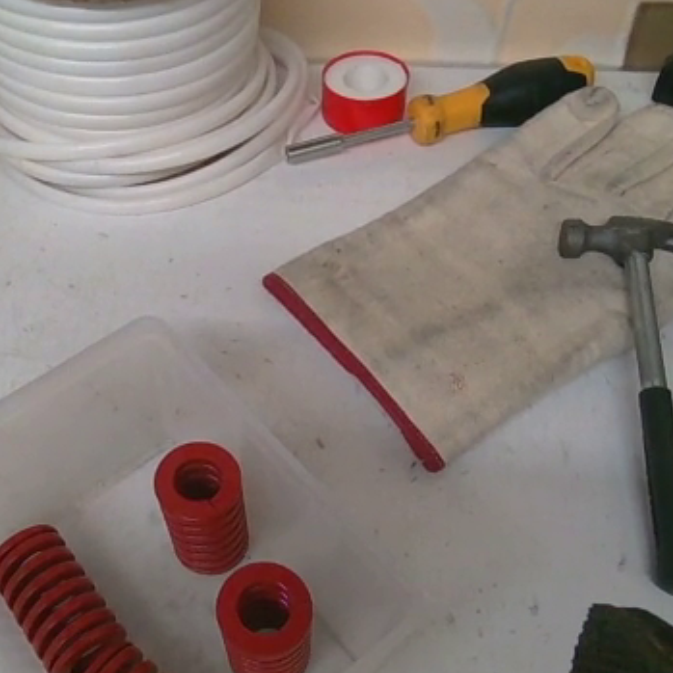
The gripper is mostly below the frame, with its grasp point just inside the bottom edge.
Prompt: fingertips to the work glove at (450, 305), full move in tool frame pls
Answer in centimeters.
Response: right: 9.2, down: 4.6, forward: 25.5

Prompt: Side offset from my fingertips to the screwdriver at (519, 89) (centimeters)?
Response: right: 14.9

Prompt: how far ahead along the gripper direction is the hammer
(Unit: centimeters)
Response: 26.0

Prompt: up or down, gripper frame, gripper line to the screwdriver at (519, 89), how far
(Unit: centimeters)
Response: up: 3.7

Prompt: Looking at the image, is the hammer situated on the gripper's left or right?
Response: right

